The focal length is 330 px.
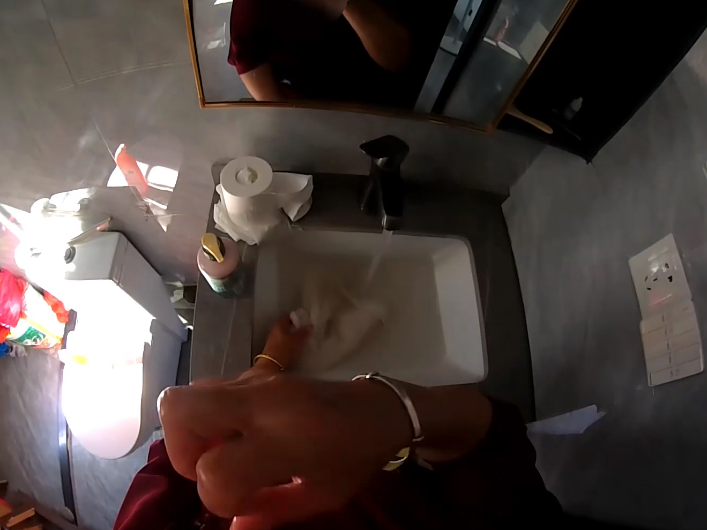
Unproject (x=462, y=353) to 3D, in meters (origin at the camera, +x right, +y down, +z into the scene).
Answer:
(0.208, 0.167, 0.593)

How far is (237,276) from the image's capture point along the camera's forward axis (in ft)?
1.513

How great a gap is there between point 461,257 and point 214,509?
0.689m

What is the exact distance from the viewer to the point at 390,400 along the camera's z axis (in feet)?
0.578

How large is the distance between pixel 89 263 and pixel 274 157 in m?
0.577

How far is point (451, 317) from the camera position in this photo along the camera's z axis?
65.2 centimetres

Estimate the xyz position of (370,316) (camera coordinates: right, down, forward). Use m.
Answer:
(0.033, 0.101, 0.647)

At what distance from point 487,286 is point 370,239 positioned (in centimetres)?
26.7

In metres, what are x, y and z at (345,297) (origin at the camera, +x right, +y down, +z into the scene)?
(-0.015, 0.064, 0.663)

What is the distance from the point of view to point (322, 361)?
0.551 m

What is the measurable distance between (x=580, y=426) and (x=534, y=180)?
1.464ft

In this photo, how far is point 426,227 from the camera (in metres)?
0.649

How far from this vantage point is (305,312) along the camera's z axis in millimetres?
576

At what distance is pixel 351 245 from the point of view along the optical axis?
2.316 ft

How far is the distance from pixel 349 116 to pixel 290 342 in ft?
1.228

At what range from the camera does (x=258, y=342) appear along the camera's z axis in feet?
1.646

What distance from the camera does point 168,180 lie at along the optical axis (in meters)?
1.097

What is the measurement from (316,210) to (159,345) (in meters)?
0.796
